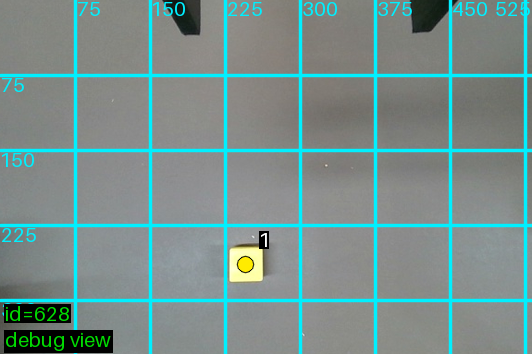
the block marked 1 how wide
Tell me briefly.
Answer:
Looks like 2.1 inches.
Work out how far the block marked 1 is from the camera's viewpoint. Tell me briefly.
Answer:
Roughly 21.3 inches from the viewpoint.
